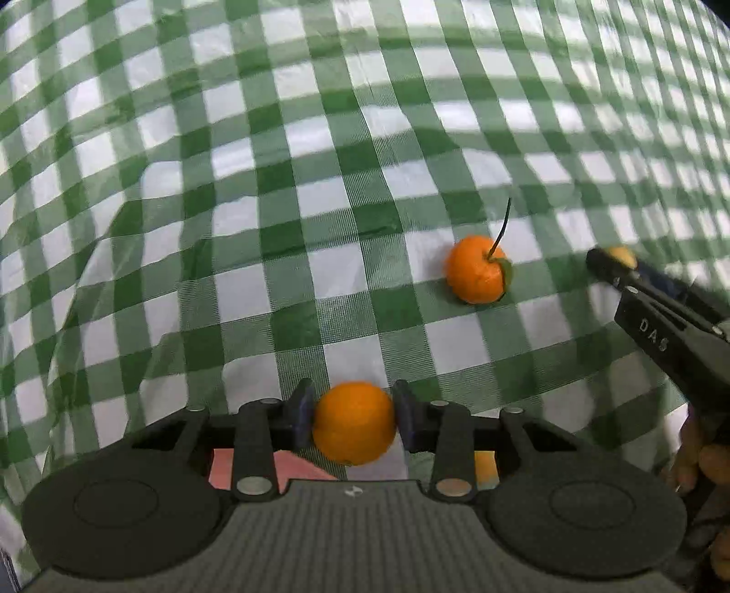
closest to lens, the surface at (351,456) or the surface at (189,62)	The surface at (351,456)
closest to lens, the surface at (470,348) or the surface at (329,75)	The surface at (470,348)
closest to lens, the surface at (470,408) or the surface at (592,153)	The surface at (470,408)
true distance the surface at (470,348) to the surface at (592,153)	21.3 cm
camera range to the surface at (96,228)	20.4 cm
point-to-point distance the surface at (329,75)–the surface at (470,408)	26.1 cm
